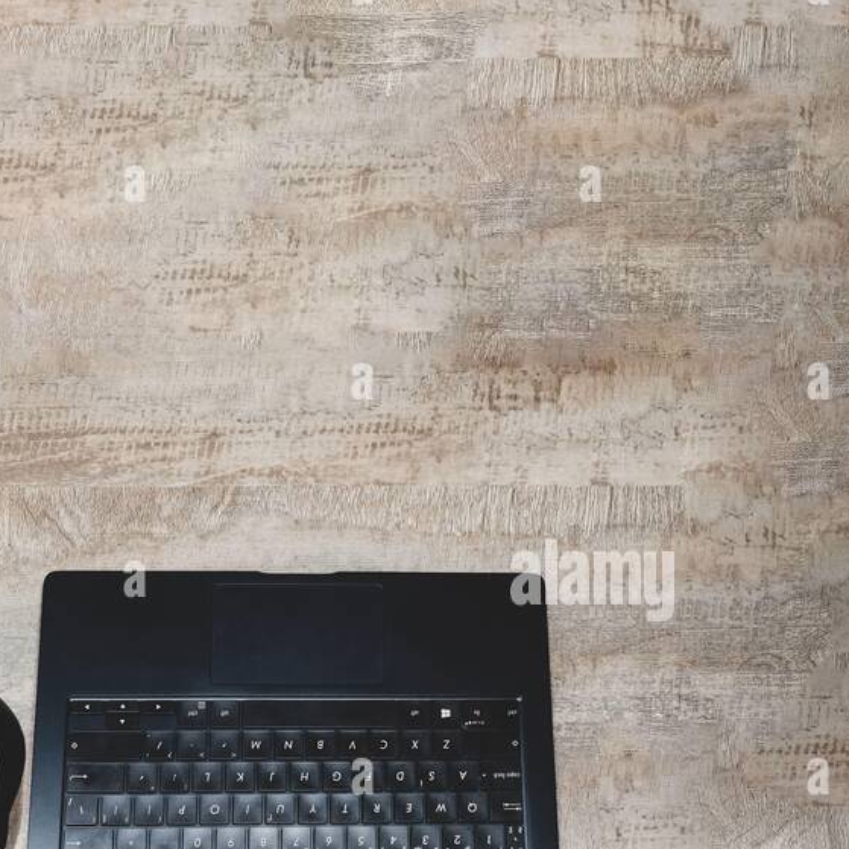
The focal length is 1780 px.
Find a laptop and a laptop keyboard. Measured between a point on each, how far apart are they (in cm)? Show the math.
Laptop: pixel (295, 754), depth ≈ 100.5 cm
Laptop keyboard: pixel (290, 790), depth ≈ 100.0 cm
Difference across the image ≈ 2.0 cm
Depth difference = 100.5 - 100.0 = 0.5 cm
Straight-line distance = √(difference across the image² + depth difference²) = √(2.0² + 0.5²) = 2.1 cm
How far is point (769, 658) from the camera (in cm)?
108.3
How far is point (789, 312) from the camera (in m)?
1.105
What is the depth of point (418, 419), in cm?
109.0
